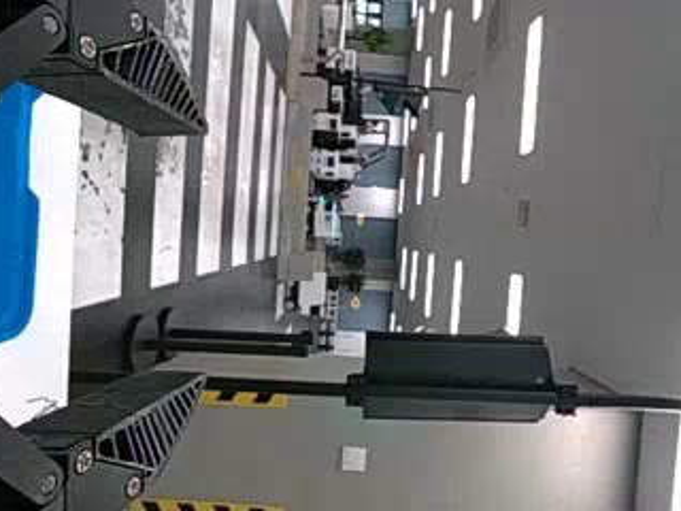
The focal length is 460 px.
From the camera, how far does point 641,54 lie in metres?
2.615

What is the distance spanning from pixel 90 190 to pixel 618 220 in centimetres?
285.5

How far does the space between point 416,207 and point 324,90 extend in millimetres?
4215

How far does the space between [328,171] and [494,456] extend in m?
7.812

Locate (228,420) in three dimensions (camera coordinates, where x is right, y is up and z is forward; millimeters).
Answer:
(-577, -859, 2430)

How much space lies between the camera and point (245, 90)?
14.007 feet

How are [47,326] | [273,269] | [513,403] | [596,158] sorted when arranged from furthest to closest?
[273,269] > [596,158] > [513,403] > [47,326]

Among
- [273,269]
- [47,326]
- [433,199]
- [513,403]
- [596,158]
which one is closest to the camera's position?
[47,326]

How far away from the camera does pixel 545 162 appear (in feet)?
12.825

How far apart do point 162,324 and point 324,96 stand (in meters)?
4.981

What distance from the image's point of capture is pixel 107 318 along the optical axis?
2.170 m

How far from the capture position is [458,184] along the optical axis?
7.047m

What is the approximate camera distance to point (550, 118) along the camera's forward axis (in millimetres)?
3874

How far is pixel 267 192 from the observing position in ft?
18.438

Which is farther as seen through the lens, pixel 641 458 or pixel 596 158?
pixel 596 158

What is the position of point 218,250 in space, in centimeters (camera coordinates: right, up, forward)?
(-98.4, 4.3, 380.1)

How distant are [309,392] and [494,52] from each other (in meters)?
5.445

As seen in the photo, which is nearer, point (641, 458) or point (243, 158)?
point (641, 458)

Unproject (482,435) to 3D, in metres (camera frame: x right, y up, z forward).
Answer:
(0.756, -0.960, 2.408)

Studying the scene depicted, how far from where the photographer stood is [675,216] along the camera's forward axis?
2.216 metres

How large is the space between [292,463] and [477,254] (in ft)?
13.246

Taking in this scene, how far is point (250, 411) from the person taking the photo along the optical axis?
2.428 meters
